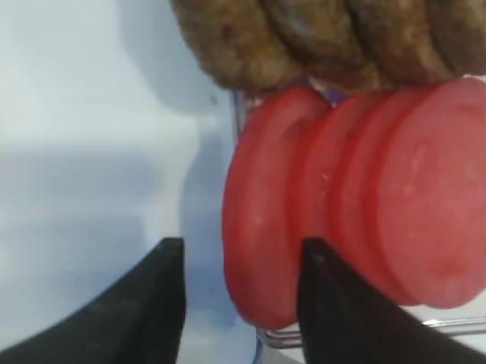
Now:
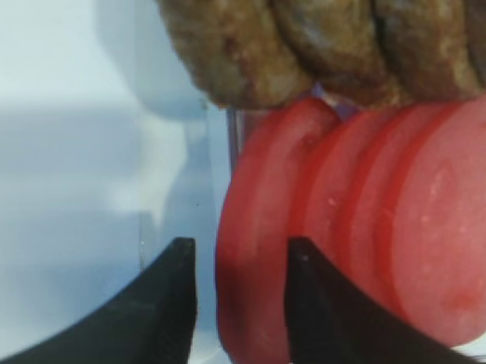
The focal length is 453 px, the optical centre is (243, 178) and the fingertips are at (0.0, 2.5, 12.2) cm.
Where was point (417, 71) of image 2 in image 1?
[388, 55]
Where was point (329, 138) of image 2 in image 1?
[320, 120]
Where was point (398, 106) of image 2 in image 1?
[380, 90]
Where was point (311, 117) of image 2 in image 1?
[305, 103]
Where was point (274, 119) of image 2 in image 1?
[269, 102]
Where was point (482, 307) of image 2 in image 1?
[470, 274]
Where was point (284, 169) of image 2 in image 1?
[281, 147]
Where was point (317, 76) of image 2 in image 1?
[306, 64]
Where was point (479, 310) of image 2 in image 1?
[466, 276]
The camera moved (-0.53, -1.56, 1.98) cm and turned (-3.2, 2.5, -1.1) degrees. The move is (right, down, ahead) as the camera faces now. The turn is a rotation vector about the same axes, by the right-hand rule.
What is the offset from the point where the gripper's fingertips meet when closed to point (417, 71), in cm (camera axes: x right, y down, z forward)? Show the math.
In image 1: (388, 55)
Lens distortion: small
Without the rotation = (388, 55) rotated by (3.2, -2.5, 1.1) degrees = (371, 32)
Shift in x = 371 - 417 = -46 px
Pixels from centre = 371 - 243 = 128 px
Depth = (focal length * move right - pixels from centre * move ahead) / shift = (453 * (-0.53) - 128 * 1.98) / (-46) = (-240.09 - 253.44) / (-46) = -493.53 / (-46) = 10.7 cm
Right of the camera = (x - centre x) * depth / focal length = (417 - 243) * 10.7 / 453 = 4.1 cm
Down from the camera = (y - centre y) * depth / focal length = (71 - 178) * 10.7 / 453 = -2.5 cm
From the fingertips = (right, down, depth) - fingertips = (4.1, -2.5, 10.7) - (0.0, 2.5, 12.2) = (4.1, -5.0, -1.5) cm
Between the fingers? no
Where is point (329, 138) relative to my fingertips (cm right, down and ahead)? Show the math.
In image 1: (320, 120)
Lens distortion: small
Without the rotation = (320, 120) rotated by (3.2, -2.5, 1.1) degrees = (302, 96)
Shift in y = 96 - 138 = -42 px
Pixels from centre = 96 - 178 = -82 px
Depth = (focal length * move down - pixels from centre * move ahead) / shift = (453 * (-1.56) - (-82) * 1.98) / (-42) = (-706.68 - (-162.36)) / (-42) = -544.32 / (-42) = 13.0 cm
Right of the camera = (x - centre x) * depth / focal length = (329 - 243) * 13.0 / 453 = 2.5 cm
Down from the camera = (y - centre y) * depth / focal length = (138 - 178) * 13.0 / 453 = -1.1 cm
From the fingertips = (right, down, depth) - fingertips = (2.5, -1.1, 13.0) - (0.0, 2.5, 12.2) = (2.5, -3.6, 0.8) cm
Between the fingers? no
